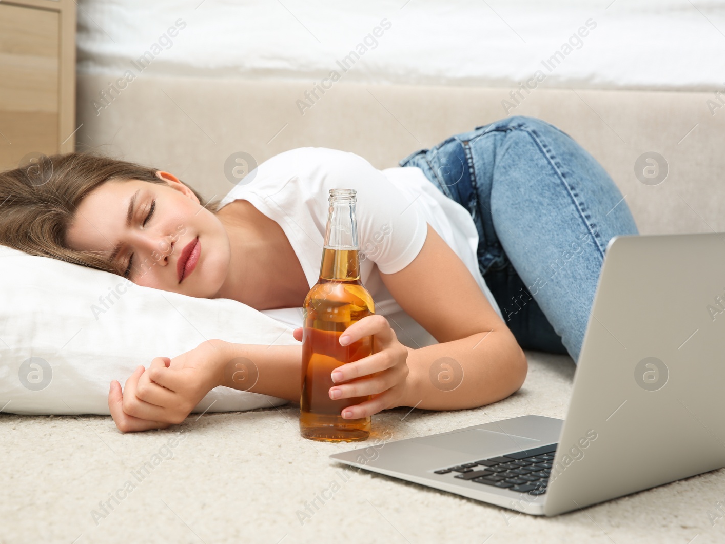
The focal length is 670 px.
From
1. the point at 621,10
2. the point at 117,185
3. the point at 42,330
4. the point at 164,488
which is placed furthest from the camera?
the point at 621,10

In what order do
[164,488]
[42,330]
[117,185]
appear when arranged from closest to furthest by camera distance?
1. [164,488]
2. [42,330]
3. [117,185]

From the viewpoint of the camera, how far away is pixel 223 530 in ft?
1.64

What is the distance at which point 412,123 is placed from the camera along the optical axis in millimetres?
1787

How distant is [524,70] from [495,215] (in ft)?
2.26

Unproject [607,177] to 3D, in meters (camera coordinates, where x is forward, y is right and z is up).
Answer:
(1.23, 0.45, 0.17)

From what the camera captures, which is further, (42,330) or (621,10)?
(621,10)

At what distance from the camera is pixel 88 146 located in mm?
1878

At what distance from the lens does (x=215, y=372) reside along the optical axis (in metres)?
0.73

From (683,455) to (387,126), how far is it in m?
1.33

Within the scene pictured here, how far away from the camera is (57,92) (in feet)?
5.75

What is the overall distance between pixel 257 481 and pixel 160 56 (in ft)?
5.13

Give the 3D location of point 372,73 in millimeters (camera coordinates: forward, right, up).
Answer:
(1820, 26, 540)

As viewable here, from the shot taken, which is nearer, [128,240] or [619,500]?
[619,500]

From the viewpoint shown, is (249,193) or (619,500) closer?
(619,500)

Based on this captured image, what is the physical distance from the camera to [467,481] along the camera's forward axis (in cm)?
56

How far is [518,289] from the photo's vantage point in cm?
132

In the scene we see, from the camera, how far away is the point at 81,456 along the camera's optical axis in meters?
0.64

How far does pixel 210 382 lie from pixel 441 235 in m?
0.54

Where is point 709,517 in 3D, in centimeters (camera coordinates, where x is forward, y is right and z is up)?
(56, 29, -20)

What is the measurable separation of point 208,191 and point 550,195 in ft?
3.49

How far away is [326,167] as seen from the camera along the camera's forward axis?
3.18ft

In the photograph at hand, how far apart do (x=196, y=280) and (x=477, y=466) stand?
499mm
